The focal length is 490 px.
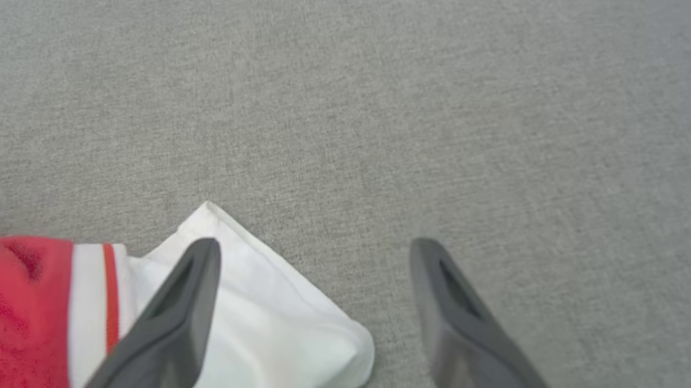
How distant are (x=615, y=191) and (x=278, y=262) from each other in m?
0.133

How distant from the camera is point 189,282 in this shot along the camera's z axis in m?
0.088

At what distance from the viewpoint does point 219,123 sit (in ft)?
0.740

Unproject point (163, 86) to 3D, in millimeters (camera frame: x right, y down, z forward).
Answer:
(-93, -55, 245)

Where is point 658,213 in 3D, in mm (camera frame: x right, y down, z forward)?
(118, 7, 189)

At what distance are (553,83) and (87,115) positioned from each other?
0.224 meters

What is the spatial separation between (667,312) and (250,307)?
142 mm

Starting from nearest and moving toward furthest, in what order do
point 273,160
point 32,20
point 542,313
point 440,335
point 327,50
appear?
point 440,335 → point 542,313 → point 273,160 → point 327,50 → point 32,20

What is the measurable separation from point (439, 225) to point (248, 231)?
0.075 meters

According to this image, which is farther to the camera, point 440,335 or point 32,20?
point 32,20

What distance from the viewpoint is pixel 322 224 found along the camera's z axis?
0.192 m

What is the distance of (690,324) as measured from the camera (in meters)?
0.166

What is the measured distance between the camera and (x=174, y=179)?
0.683 ft

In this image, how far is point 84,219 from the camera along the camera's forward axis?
0.199 m

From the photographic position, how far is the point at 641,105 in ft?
0.720

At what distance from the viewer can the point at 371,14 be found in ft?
0.873

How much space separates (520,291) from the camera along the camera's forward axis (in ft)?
0.573

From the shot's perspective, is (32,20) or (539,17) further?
(32,20)

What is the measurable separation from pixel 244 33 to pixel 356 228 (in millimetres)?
139

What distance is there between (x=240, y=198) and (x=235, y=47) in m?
0.100

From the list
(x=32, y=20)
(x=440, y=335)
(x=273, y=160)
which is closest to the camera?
(x=440, y=335)

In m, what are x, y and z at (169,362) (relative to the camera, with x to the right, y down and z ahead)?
(-0.029, 0.028, 0.076)

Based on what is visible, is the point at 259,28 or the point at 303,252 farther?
the point at 259,28
